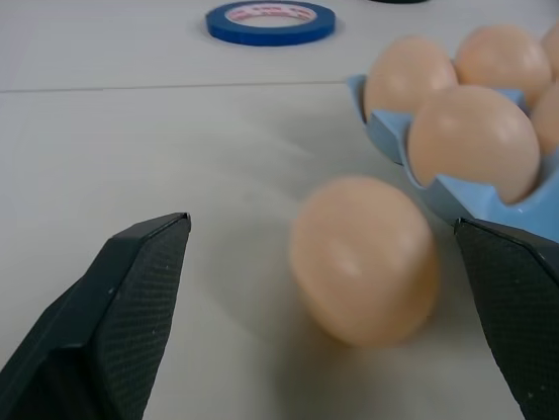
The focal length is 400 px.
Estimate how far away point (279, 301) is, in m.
0.125
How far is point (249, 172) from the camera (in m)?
0.178
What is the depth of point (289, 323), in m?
0.119
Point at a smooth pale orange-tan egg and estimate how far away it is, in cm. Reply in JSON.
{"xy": [363, 250], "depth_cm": 9.8}
